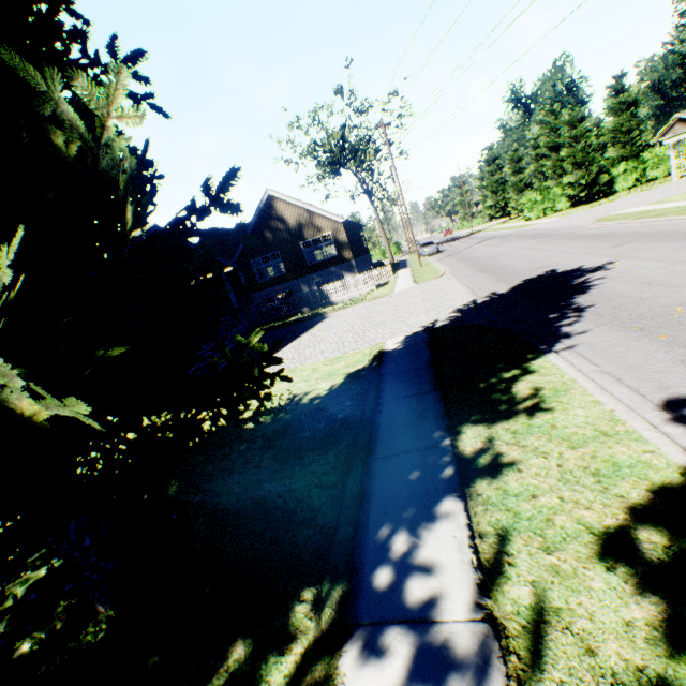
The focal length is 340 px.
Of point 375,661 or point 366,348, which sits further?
point 366,348

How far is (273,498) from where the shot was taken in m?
4.91

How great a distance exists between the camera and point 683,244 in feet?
34.0

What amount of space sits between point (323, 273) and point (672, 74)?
296 feet

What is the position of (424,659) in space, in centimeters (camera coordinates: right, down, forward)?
(57, 220, 238)

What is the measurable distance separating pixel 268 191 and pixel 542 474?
98.9 ft

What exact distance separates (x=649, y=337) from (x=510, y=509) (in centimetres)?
468

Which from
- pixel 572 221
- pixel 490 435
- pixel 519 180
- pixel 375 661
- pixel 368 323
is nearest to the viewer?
pixel 375 661

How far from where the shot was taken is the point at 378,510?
12.7ft

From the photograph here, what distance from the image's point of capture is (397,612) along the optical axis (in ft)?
9.00

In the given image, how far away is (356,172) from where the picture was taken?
1871 inches

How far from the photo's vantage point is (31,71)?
6.22 feet

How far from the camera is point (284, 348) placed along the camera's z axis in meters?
15.2

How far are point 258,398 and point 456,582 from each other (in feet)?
7.37

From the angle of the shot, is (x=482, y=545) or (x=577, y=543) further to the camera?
(x=482, y=545)

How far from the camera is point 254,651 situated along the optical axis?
2.94 meters

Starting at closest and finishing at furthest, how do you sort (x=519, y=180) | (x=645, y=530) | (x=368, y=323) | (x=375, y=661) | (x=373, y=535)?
(x=375, y=661) < (x=645, y=530) < (x=373, y=535) < (x=368, y=323) < (x=519, y=180)

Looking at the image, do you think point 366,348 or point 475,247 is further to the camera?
point 475,247

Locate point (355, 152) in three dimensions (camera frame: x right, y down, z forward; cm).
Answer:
(157, -2428, 4378)

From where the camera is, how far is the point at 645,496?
298 cm

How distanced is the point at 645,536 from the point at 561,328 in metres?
5.55

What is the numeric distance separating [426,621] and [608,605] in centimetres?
125

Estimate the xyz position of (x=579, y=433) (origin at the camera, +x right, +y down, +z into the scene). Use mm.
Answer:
(2750, 1054, 3990)
